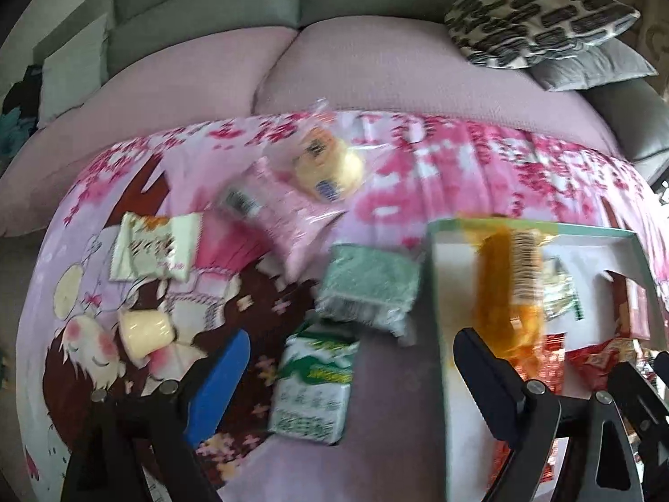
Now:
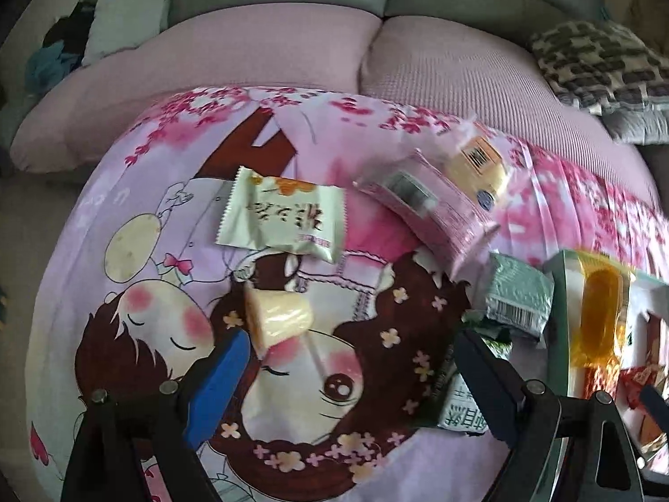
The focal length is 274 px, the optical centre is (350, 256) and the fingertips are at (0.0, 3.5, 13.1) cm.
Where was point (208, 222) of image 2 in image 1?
[109, 263]
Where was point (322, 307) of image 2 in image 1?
[182, 321]
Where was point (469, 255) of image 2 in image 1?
[306, 252]
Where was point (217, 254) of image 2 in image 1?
[115, 287]
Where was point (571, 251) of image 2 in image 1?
[452, 222]
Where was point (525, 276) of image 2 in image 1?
[371, 265]
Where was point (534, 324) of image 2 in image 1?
[380, 318]
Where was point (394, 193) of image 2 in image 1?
[232, 208]
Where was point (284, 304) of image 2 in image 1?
[140, 322]
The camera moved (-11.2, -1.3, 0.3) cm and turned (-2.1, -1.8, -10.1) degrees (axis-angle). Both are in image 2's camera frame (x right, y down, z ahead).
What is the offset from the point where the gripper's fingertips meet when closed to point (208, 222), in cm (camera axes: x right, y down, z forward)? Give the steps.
Same point in image 1: (109, 263)
Lens distortion: too large to triangulate
Depth ≈ 19.1 cm
Right of the camera ≈ -10.9 cm
Down from the camera ≈ -2.6 cm
From the fingertips = (right, down, depth) - fingertips = (-10.9, -2.6, 19.1) - (0.0, 3.5, 13.1) = (-10.9, -6.1, 6.0) cm
Is that point where the fingertips would close? no
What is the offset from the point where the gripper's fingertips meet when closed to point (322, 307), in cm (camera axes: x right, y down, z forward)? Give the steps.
Same point in image 1: (182, 321)
Lens distortion: too large to triangulate
Depth ≈ 18.2 cm
Right of the camera = (x - centre x) · depth / focal length = (322 - 350) · 18.2 / 274 = -1.9 cm
Down from the camera = (y - centre y) · depth / focal length = (307 - 256) · 18.2 / 274 = 3.4 cm
From the fingertips = (right, down, depth) - fingertips = (-1.9, 3.4, 18.2) - (0.0, 3.5, 13.1) = (-1.9, -0.1, 5.1) cm
Is that point where the fingertips would close? no
